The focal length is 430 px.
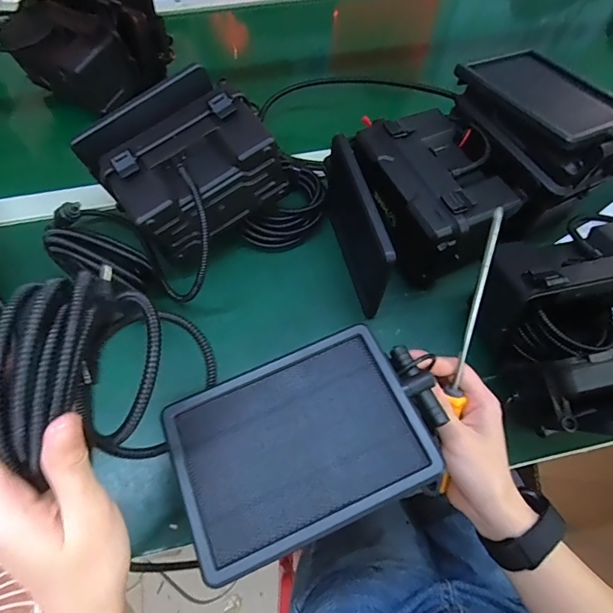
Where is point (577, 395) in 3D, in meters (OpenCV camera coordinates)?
(0.213, 0.070, 0.333)

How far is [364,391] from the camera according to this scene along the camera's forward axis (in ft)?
0.997

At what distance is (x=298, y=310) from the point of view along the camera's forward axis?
0.491 meters

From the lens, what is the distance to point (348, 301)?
0.492 meters

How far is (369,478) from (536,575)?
0.583 feet

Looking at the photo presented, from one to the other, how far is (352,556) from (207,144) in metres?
0.479

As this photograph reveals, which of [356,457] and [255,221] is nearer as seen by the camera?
[356,457]

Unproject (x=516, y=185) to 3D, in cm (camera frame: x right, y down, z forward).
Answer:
(23.0, -13.3, 46.4)

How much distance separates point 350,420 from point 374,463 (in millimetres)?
33

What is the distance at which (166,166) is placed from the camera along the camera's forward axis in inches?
17.05

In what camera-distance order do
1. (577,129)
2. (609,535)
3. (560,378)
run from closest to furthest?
(560,378), (577,129), (609,535)

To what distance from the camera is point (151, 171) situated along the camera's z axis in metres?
0.430

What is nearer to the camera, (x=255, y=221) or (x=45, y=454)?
(x=45, y=454)

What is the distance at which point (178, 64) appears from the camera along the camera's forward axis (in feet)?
3.354

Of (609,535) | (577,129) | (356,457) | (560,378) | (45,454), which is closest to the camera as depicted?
(45,454)

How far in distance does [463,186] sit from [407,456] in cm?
28.3

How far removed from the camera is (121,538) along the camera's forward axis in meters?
0.228

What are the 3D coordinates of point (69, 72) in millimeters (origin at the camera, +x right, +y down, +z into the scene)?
(-312, -307, 558)

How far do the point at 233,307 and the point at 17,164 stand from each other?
27.45 inches

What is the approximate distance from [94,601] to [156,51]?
65.6cm

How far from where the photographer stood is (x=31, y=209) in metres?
0.547

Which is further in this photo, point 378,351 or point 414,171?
point 414,171

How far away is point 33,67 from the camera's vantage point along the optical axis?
1.999 ft
